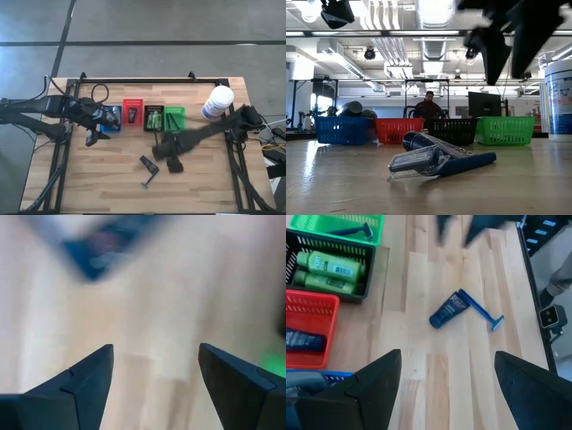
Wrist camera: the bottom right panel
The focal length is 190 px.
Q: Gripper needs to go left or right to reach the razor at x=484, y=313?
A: right
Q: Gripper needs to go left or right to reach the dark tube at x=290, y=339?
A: left
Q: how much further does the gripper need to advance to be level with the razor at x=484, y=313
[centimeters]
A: 30.5 cm
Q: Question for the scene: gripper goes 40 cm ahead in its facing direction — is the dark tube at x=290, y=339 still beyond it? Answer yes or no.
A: no
